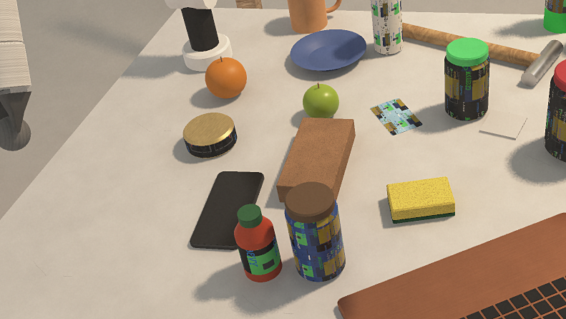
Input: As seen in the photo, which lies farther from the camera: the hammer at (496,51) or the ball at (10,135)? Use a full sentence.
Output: Ranking the hammer at (496,51) and the ball at (10,135) by depth, the farther comes out as the hammer.
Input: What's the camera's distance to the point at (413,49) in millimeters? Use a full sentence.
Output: Relative to the camera, the point at (413,49) sits at a depth of 1287 mm.
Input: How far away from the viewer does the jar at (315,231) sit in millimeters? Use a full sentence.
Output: The distance between the camera and the jar at (315,231) comes out to 837 mm.
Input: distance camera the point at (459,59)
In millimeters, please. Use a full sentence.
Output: The depth of the point at (459,59) is 1034 mm.
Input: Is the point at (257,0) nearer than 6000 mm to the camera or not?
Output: Yes.
